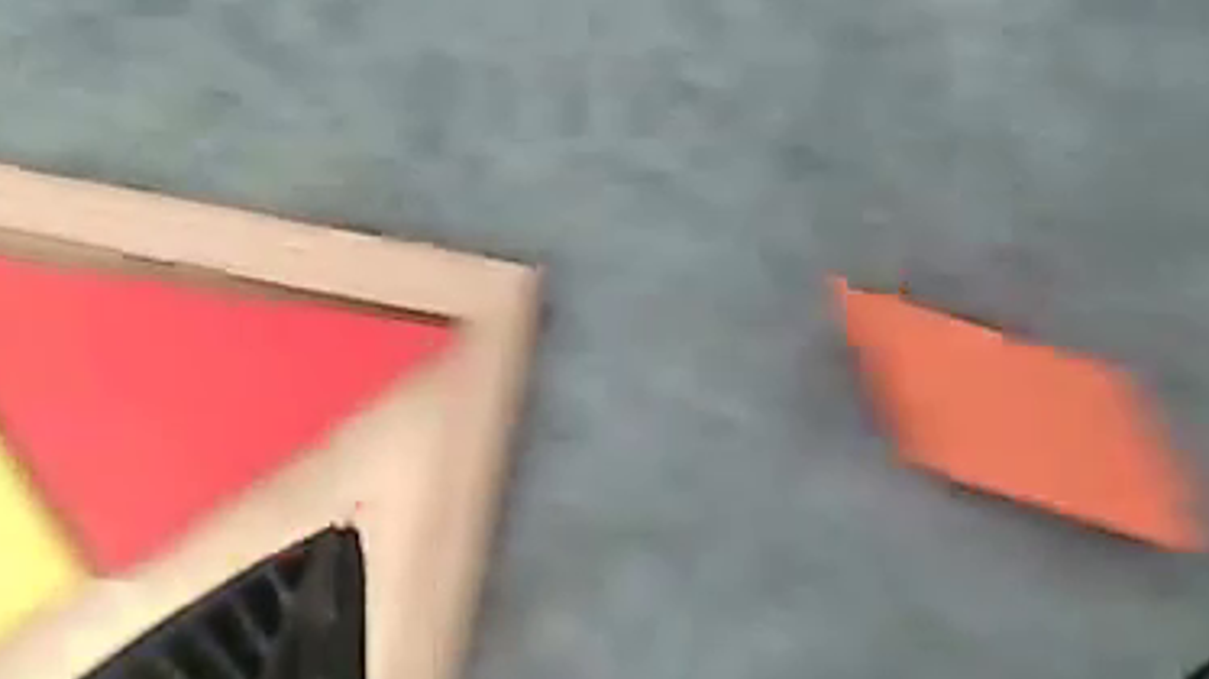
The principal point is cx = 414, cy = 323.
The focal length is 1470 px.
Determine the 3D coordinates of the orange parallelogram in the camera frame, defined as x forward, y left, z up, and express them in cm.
[24.7, -10.0, -1.5]
